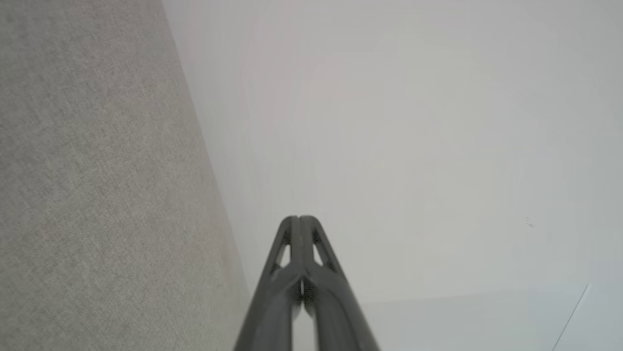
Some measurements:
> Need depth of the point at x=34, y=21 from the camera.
16.7cm.
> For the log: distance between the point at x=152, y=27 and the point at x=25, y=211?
22.7cm.
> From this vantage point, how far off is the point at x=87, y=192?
19.4cm.
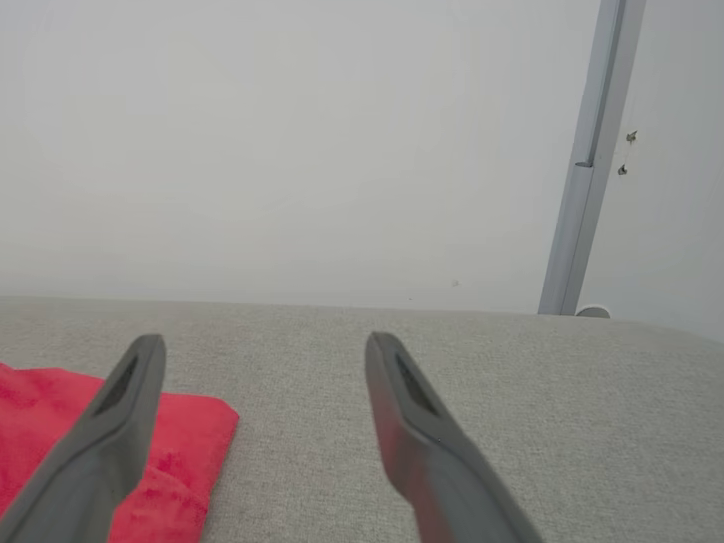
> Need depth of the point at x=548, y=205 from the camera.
61.4cm.
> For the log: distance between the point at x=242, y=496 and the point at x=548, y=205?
48.5cm.
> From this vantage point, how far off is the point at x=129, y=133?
56.0cm.
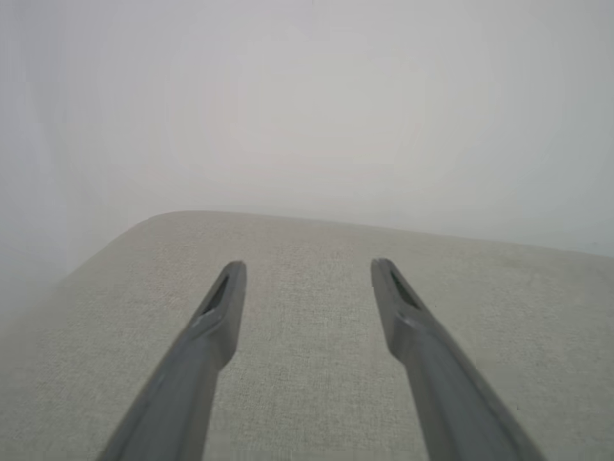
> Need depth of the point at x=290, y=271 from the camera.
37.5cm.
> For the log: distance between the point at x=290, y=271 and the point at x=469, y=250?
27.1cm.
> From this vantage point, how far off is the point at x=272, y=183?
67.5cm.
